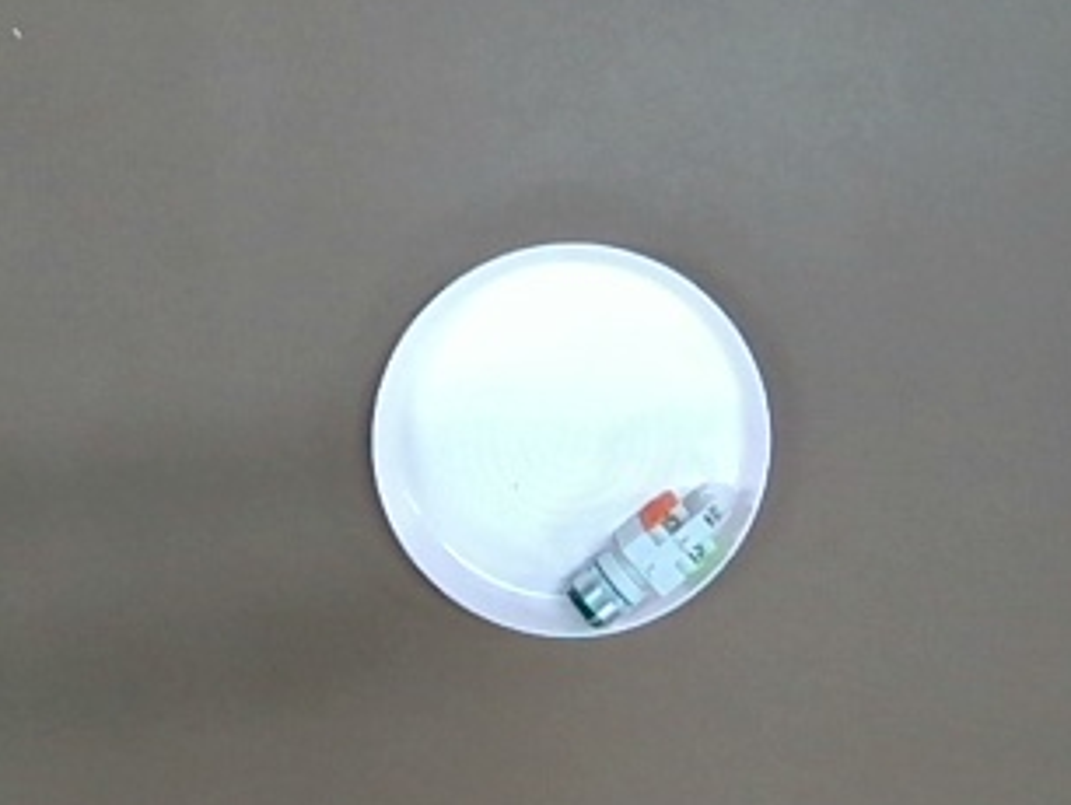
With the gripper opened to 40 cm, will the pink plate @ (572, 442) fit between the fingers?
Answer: Yes
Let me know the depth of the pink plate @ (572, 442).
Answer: 63.8 cm
